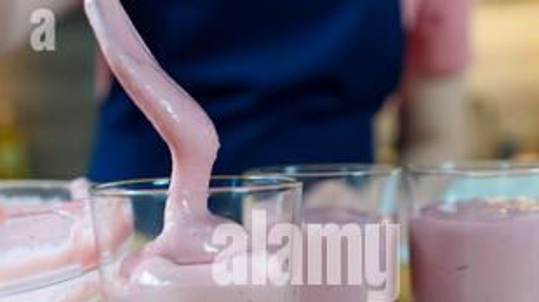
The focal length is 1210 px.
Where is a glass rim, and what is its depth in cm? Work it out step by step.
Location: (166, 181)
Edge pixels: (89, 190), (299, 183)
Apparent span = sqrt((299 - 89)**2 + (190 - 183)**2) = 210 px
Actual span ~ 8.0 cm
Depth = focal length * actual span / apparent span = 1210 * 8.0 / 210 = 46.1 cm
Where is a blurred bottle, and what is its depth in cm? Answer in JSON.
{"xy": [7, 143], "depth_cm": 152.0}
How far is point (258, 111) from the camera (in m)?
0.800
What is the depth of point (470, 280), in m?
0.534
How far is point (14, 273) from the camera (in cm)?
47.1
